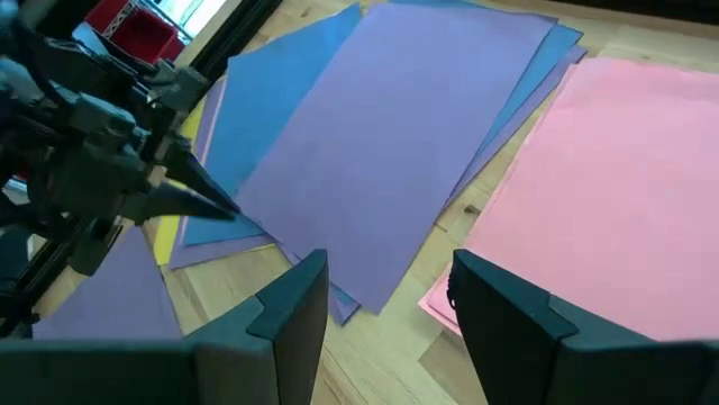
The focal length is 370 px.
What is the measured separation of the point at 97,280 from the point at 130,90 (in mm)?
282

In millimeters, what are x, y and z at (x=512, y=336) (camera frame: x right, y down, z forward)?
(30, 26, 72)

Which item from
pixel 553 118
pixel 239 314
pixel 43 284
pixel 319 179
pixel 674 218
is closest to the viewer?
pixel 239 314

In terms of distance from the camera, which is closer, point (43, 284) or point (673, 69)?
point (673, 69)

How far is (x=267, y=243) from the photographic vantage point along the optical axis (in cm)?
38.4

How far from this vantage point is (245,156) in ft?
1.526

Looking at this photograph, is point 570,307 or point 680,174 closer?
point 570,307

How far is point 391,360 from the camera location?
0.273m

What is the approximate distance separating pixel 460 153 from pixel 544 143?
0.066 meters

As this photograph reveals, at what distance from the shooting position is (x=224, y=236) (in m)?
0.422

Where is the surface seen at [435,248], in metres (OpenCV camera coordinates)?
(0.060, 0.035, 0.292)

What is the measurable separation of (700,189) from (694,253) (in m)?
0.042

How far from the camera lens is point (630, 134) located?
255 mm

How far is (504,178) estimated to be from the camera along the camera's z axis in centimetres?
28.7

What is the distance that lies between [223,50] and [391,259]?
494mm

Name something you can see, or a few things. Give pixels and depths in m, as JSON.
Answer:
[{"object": "large purple sheet", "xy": [392, 134], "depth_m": 0.361}, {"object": "pink sheet", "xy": [608, 192], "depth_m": 0.246}]

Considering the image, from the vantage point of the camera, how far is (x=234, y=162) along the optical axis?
1.553ft

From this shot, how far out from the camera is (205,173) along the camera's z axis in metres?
0.322
